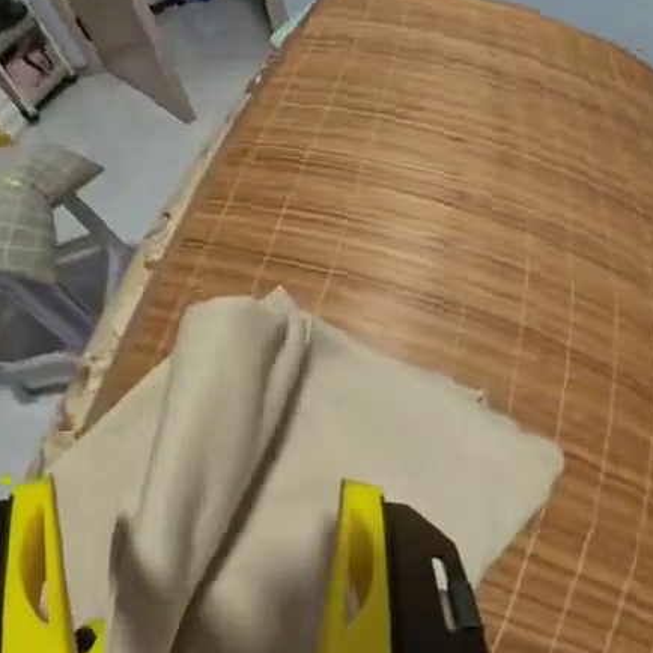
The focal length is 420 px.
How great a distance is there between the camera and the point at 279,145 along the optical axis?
53.3 cm

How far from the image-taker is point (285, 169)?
1.670 ft

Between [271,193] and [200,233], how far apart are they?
0.092 meters

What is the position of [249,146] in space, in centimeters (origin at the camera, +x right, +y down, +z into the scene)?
(-8.4, -23.3, 53.4)

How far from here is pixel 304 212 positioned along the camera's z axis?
472mm

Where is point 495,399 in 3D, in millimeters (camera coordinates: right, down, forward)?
(152, 54, 369)

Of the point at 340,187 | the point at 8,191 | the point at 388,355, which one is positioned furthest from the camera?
the point at 8,191

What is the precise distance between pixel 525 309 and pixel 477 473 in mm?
194

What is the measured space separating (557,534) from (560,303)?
0.224 metres

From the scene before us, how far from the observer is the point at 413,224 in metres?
0.464

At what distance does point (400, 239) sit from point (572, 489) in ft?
0.928

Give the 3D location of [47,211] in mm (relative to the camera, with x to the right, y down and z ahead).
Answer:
(-469, -247, 662)

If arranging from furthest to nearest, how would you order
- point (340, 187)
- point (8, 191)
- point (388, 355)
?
point (8, 191) > point (340, 187) > point (388, 355)

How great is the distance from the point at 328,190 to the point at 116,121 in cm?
162.5

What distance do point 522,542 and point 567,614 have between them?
0.078m

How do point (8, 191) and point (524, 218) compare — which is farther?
point (8, 191)

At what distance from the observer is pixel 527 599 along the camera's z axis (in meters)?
0.284

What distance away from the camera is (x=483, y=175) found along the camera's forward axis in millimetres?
511

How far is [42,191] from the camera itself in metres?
0.676

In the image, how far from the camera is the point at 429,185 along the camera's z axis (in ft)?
1.628

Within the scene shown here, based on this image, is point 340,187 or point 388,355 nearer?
point 388,355

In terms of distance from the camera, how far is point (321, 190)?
1.606ft
